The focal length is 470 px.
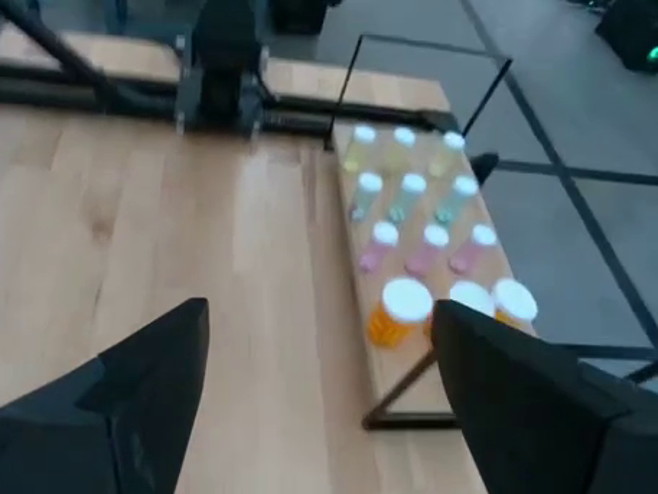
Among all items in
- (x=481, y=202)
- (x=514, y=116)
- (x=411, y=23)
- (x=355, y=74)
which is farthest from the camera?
(x=411, y=23)

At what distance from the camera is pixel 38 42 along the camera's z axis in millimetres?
535

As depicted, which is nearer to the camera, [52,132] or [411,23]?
[52,132]

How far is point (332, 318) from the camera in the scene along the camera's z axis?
53.8cm

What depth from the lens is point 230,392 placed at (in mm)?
457

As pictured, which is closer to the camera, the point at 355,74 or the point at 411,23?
the point at 355,74

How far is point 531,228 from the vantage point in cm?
203.6

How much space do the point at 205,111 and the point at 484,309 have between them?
1.495 ft

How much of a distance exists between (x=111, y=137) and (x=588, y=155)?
2.493 m

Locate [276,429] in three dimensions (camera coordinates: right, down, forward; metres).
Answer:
(-0.052, 0.177, 0.448)

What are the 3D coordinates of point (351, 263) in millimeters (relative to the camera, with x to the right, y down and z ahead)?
(26, 21, 592)

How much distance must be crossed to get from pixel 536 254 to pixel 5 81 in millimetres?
1863

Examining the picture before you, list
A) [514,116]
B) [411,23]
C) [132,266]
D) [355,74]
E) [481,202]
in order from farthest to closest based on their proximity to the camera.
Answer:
[411,23]
[514,116]
[355,74]
[481,202]
[132,266]

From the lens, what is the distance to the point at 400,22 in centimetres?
277.3

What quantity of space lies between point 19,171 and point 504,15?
3.470 metres

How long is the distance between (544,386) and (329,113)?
0.713 metres

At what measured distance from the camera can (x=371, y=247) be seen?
1.656 ft

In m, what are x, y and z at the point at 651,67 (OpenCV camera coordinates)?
(2.130, -1.197, 3.331)

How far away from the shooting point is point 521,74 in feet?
9.339

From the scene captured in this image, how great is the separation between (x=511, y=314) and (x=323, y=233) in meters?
0.247

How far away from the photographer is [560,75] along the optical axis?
2953mm

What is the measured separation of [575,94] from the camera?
2.860 meters
